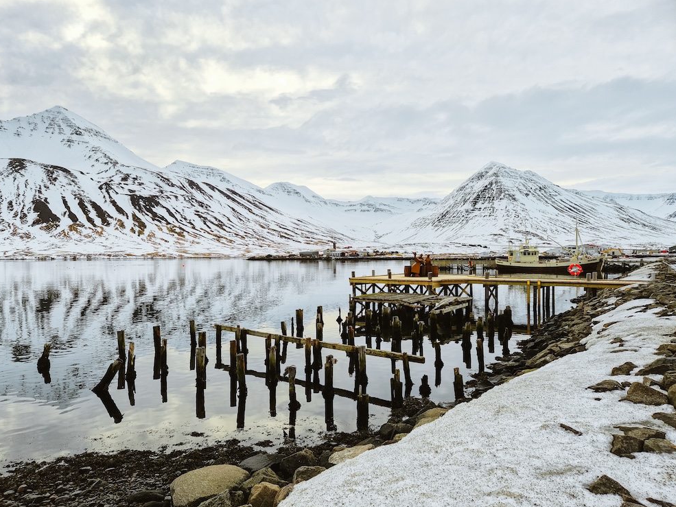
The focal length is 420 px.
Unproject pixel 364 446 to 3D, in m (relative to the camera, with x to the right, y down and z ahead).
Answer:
(0.62, 4.64, 10.14)

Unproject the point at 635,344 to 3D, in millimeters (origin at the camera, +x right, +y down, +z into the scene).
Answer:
(9245, 2831, 13227)

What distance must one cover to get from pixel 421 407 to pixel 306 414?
4.55 m

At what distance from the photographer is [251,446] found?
1364 cm

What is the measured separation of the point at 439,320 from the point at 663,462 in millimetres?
29089

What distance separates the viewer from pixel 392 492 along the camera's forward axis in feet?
22.1

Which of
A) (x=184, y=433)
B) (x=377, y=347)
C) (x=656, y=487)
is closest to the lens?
(x=656, y=487)

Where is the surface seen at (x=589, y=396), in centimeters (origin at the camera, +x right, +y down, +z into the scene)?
(564, 321, 952)

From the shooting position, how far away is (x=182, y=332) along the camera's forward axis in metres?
31.7

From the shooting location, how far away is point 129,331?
3183cm

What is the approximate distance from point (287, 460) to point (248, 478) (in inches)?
44.9

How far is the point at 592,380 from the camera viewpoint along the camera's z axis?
1051cm

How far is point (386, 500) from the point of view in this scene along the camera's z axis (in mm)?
6539

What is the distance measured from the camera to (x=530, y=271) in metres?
50.0

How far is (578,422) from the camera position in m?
8.21

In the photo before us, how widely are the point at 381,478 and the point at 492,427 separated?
2799 millimetres

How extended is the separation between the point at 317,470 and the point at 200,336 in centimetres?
1261

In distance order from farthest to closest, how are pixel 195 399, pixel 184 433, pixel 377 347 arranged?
pixel 377 347, pixel 195 399, pixel 184 433

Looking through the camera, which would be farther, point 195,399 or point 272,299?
point 272,299

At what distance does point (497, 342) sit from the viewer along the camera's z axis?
28.5 meters

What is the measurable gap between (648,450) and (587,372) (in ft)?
15.5

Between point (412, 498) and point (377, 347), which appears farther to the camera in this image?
point (377, 347)

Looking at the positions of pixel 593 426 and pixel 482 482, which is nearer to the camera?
pixel 482 482
